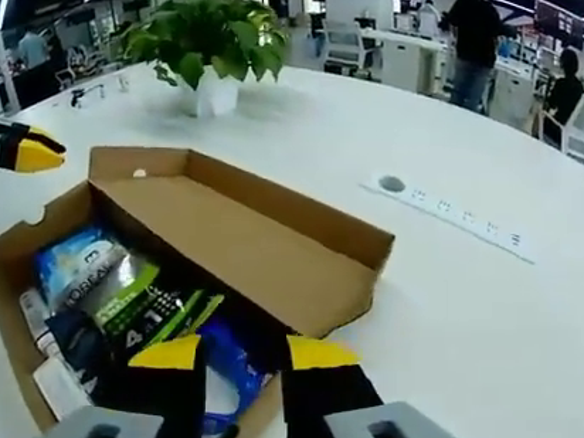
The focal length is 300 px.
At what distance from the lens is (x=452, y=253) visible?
1.076 ft

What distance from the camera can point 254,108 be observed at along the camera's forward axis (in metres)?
0.689

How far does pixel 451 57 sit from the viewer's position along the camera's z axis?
7.094 ft

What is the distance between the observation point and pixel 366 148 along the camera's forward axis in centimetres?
52.8

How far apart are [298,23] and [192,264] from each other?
20.478ft

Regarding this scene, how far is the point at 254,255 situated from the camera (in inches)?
9.49

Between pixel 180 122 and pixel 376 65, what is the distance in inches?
116.36

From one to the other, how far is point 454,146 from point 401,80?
2615 millimetres

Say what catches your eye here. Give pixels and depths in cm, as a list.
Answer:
- blue bag [78, 262]: 25.3 cm
- green-and-black pack [150, 306]: 19.8 cm
- power strip [469, 220]: 37.6 cm

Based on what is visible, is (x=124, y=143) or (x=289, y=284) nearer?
(x=289, y=284)

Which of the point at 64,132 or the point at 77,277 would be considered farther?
the point at 64,132

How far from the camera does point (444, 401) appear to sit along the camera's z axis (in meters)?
0.196

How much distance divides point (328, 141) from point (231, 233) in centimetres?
34.0

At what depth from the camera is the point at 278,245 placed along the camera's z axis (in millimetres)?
279

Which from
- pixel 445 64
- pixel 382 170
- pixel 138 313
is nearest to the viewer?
pixel 138 313

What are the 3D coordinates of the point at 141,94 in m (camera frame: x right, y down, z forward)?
(-0.502, -0.429, 0.859)

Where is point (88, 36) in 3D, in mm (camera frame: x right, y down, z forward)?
(-4120, -3910, 4320)

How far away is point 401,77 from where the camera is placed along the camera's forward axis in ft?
8.787
